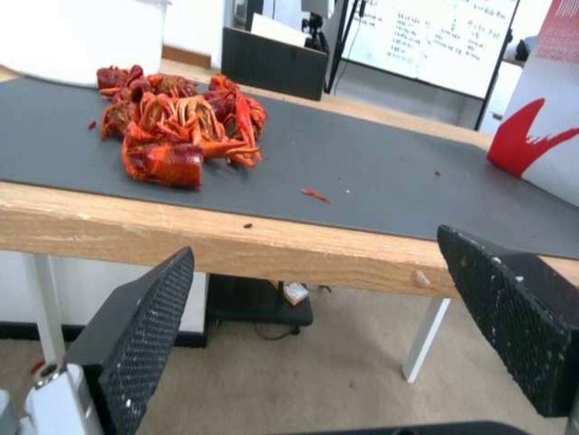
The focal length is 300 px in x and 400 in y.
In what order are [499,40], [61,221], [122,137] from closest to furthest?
[61,221]
[122,137]
[499,40]

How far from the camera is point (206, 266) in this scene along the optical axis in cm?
18.4

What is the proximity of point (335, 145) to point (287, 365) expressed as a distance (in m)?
0.859

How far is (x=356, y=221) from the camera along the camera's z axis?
0.751ft

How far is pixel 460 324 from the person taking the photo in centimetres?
149.4

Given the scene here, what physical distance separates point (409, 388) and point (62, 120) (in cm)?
123.2

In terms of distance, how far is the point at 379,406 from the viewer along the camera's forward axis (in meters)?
1.049

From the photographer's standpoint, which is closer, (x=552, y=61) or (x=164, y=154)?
(x=164, y=154)

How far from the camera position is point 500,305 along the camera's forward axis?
84mm

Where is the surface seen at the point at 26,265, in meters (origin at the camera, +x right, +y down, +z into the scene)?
(-0.709, 0.092, 0.787)

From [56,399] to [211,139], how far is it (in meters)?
0.228

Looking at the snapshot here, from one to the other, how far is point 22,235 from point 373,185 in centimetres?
27.5

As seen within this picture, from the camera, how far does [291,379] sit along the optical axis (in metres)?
1.055

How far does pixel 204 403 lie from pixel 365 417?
543mm

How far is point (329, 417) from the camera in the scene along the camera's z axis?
97.7 cm

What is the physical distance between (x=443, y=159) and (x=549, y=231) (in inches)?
7.08

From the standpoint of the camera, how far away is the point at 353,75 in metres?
2.759

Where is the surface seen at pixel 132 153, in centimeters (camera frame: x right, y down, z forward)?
(-10.3, -3.3, 19.2)

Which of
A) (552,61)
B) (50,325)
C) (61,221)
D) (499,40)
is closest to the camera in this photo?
(61,221)

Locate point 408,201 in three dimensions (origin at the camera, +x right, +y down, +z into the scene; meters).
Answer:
(0.116, -0.014, 0.285)

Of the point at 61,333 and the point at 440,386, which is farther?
the point at 440,386

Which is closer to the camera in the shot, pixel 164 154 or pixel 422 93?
pixel 164 154

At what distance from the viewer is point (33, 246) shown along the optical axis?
6.58 inches
